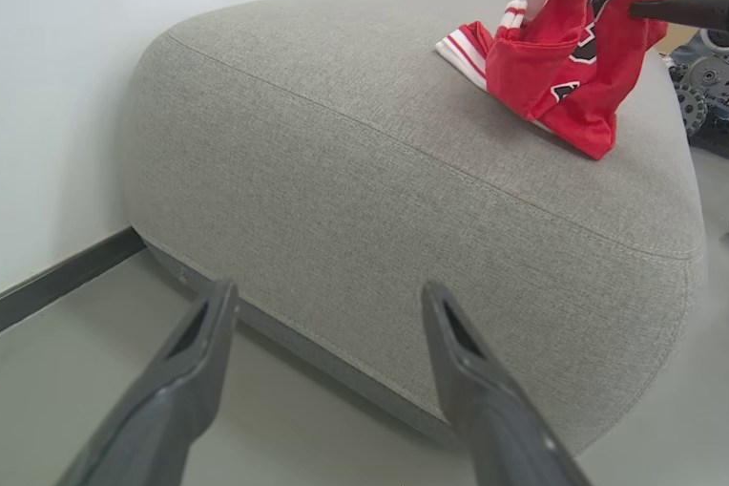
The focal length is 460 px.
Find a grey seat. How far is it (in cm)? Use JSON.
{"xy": [379, 135], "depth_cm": 35.1}
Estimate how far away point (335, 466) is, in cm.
47.9
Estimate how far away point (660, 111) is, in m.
0.478
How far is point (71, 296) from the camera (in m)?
0.549
